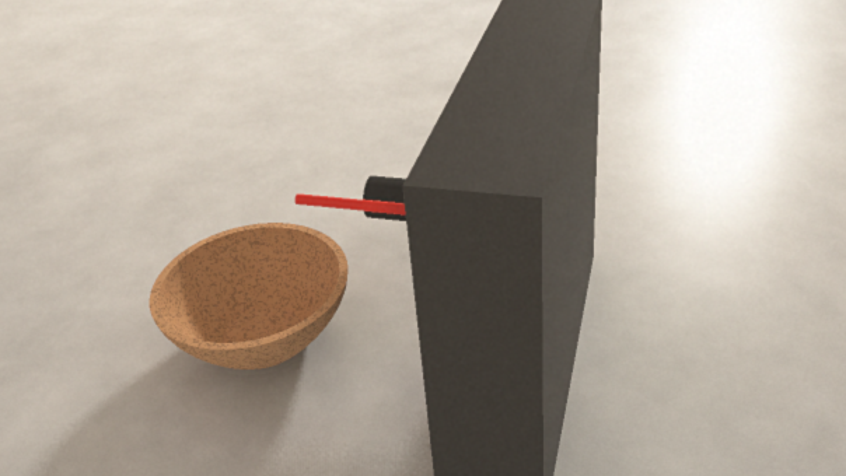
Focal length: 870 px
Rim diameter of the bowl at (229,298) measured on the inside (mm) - 95 mm
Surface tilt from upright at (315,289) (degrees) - 39°
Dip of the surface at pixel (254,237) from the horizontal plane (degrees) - 73°
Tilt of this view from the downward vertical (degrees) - 54°
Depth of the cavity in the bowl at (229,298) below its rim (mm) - 39 mm
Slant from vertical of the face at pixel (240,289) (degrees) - 41°
